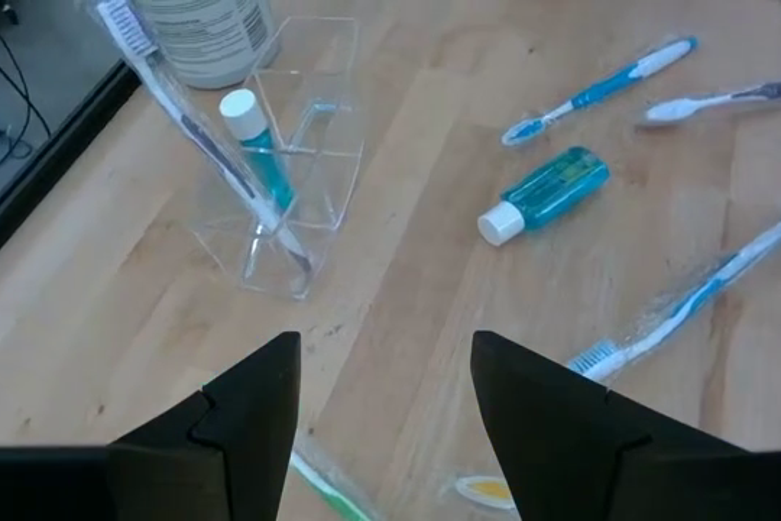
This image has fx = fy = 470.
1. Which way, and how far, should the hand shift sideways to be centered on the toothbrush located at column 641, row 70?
Something like 217mm to the right.
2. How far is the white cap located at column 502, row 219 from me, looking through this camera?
It's roughly 293mm from the lens.
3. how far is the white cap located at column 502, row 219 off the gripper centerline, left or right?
Should be 91mm to the right.
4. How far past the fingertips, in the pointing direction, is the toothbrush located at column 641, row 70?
About 285mm, forward only.
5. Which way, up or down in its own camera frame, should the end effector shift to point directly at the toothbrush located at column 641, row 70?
The gripper should go up.
